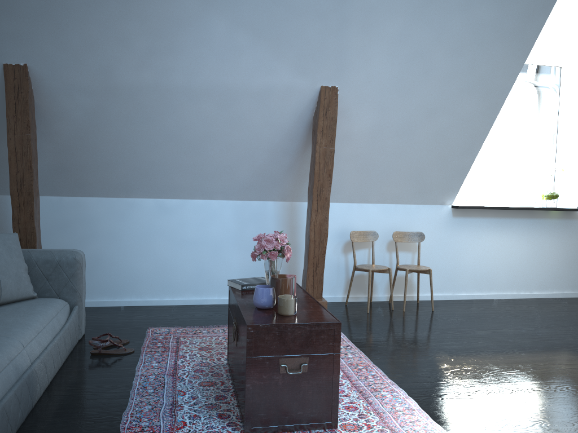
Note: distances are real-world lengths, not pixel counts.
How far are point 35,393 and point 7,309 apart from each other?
690 mm

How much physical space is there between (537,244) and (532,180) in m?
16.5

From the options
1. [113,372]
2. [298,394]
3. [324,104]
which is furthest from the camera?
[324,104]

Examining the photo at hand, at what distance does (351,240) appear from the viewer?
181 inches

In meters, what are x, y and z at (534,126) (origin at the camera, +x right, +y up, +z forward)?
(9.74, 3.60, 19.87)

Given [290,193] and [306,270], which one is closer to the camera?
[306,270]

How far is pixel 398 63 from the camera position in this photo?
12.4 ft

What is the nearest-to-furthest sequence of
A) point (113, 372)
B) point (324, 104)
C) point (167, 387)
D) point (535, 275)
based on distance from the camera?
1. point (167, 387)
2. point (113, 372)
3. point (324, 104)
4. point (535, 275)

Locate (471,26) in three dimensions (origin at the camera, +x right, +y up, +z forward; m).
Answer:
(1.33, 1.39, 3.65)

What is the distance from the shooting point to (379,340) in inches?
142

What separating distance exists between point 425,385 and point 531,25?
8.99ft

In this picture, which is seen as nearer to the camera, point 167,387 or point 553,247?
point 167,387

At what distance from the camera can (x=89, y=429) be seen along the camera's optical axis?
219cm

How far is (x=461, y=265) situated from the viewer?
5.04 meters

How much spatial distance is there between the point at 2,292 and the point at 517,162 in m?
20.4

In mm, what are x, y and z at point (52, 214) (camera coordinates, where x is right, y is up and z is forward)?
(-2005, 17, 4238)

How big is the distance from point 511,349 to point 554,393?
748 millimetres

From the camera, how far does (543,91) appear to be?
10314 millimetres

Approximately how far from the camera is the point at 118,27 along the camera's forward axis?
3318 mm

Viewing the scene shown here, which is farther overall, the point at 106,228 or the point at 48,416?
the point at 106,228

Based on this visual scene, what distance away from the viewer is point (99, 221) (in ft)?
14.2

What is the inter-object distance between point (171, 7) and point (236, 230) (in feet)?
6.54

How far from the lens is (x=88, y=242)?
4311 millimetres
